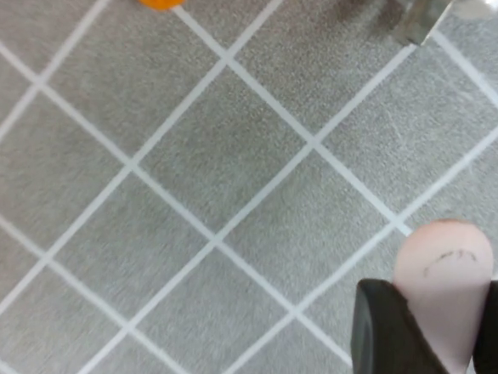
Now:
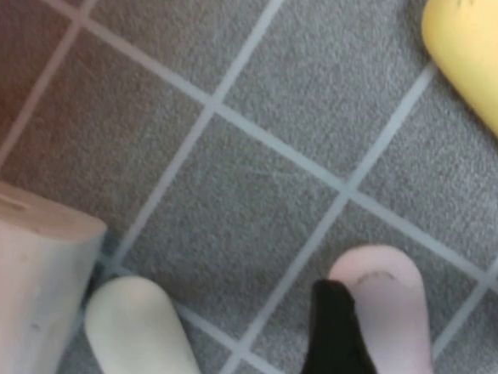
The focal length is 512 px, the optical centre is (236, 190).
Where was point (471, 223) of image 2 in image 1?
out of view
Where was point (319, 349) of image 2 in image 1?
on the gripper
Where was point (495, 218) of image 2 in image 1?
out of view
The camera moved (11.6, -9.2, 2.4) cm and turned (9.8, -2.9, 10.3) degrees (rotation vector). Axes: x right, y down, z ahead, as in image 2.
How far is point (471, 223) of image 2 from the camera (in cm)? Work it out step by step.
In image 1: out of view, so can't triangulate
Estimated depth ≈ 13.0 cm
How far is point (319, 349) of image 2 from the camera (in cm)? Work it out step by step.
In image 1: it moves with the camera, so can't triangulate
Estimated depth ≈ 8.1 cm
